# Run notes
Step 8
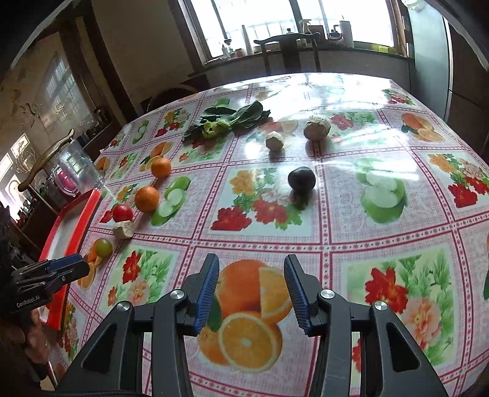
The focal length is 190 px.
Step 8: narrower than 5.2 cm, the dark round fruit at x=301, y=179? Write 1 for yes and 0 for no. 1
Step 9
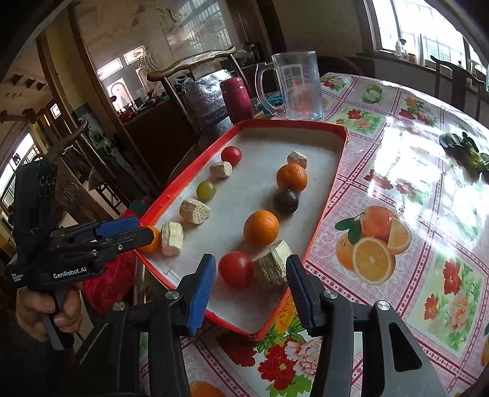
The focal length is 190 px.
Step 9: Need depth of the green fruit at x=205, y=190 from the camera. The green fruit at x=205, y=190 appears at a camera distance of 24.3 cm.
